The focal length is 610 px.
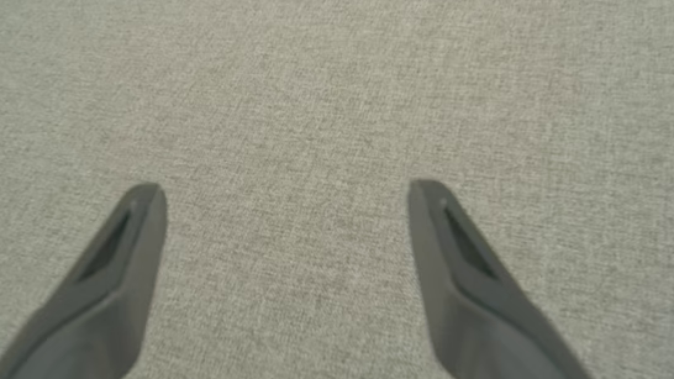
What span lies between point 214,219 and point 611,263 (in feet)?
0.41

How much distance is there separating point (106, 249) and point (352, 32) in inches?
7.75

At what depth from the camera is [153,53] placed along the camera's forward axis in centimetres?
28.0

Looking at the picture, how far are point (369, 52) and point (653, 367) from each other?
5.91 inches

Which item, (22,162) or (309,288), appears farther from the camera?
(22,162)

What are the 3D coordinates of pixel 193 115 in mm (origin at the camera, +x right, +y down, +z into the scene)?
(-60, -31, 250)

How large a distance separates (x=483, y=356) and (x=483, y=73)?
170 mm

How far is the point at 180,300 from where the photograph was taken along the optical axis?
0.656ft

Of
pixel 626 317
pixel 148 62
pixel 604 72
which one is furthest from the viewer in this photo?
pixel 148 62

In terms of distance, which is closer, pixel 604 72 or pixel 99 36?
pixel 604 72

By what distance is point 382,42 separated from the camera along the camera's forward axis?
0.26 meters

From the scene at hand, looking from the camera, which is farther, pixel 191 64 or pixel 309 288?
pixel 191 64

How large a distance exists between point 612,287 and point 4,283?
0.20 m

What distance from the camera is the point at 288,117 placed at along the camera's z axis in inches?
9.43

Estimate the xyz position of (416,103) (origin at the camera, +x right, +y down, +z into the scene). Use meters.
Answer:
(0.029, -0.032, 0.232)

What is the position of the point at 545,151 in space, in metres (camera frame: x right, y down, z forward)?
(0.068, -0.013, 0.211)

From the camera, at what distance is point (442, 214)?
4.05 inches

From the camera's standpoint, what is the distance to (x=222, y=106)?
0.25m

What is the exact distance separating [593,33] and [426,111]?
72 millimetres

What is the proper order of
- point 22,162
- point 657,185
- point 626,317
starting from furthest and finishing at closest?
point 22,162, point 657,185, point 626,317

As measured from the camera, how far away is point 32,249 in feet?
0.73

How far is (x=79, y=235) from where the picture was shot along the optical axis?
0.733 ft

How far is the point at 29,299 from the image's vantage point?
0.21m
